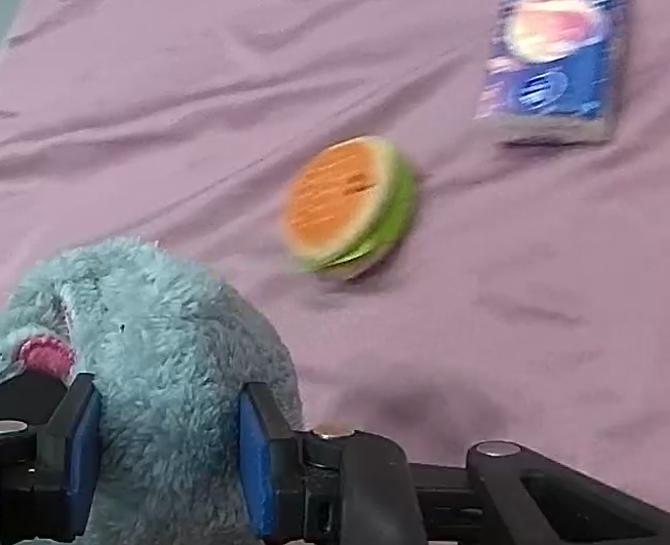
camera range to the spot at <627, 29> ... 26.8 centimetres
the spot at <578, 187> ↔ the spot at <247, 128> distance ... 17.4 centimetres
the spot at <247, 128> depth from viewpoint ... 36.9 centimetres
the spot at <194, 186> range from camera ... 37.4 centimetres
depth of the spot at <483, 3> ... 31.7 centimetres
the spot at <194, 186> ↔ the spot at <639, 452> distance ... 24.8 centimetres
